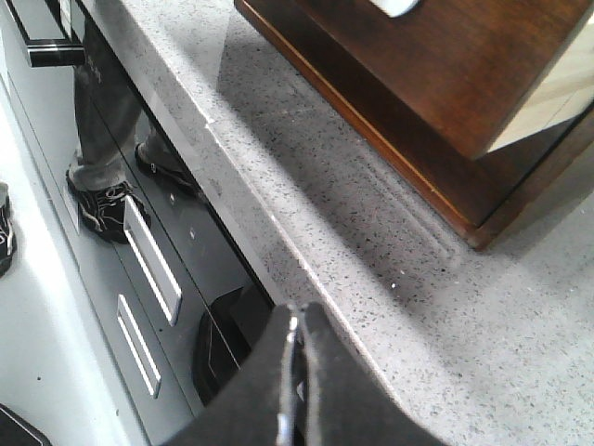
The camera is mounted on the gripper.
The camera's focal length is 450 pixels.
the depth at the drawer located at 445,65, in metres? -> 0.189 metres.
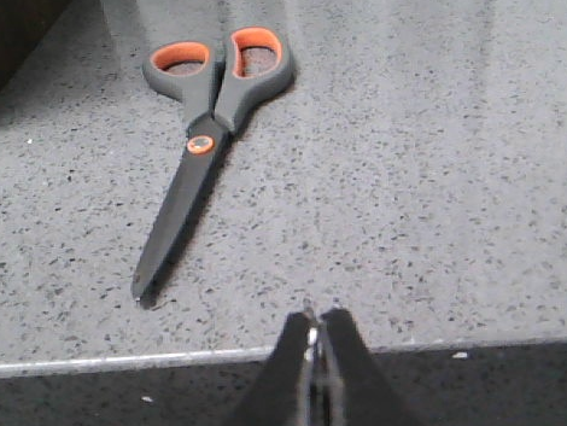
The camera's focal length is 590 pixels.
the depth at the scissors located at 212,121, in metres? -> 0.263 metres.
